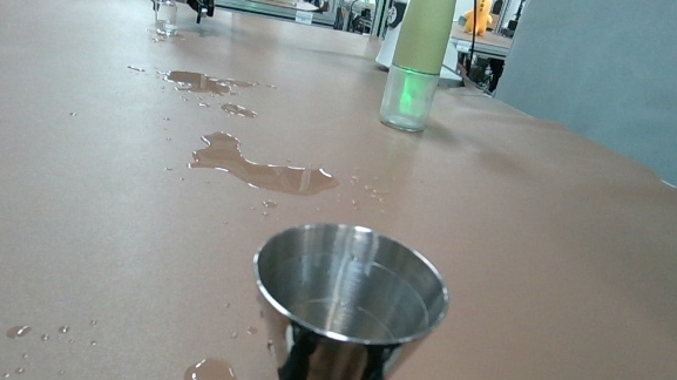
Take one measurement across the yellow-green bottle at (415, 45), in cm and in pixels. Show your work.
Physical span ≈ 6.7 cm
Edges: (397, 41), (444, 53)
Apparent span = √((444 - 397)² + (53 - 41)²) = 49 px
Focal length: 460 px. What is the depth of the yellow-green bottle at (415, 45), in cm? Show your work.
Depth = focal length · physical span / apparent span = 460 · 6.7 / 49 = 62.9 cm
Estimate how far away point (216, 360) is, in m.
0.24
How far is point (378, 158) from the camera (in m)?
0.55
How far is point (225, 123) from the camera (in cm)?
55.1
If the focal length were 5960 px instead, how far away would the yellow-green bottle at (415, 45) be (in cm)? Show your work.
Depth = focal length · physical span / apparent span = 5960 · 6.7 / 49 = 814.9 cm
